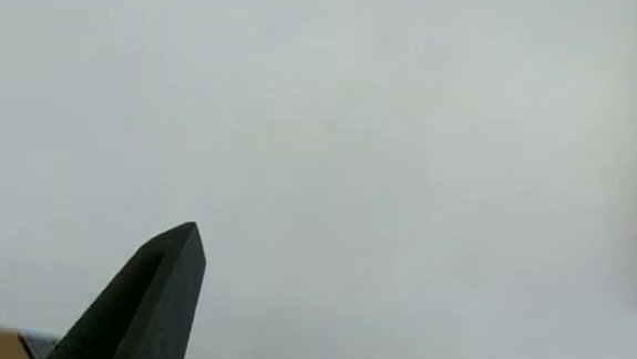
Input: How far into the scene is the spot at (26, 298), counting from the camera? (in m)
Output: About 0.351 m from the camera.
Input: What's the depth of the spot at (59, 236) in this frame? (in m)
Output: It's roughly 0.352 m from the lens.
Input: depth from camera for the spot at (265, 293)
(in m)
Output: I'd say 0.355 m.
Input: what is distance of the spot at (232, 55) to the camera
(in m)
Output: It's about 0.356 m away.
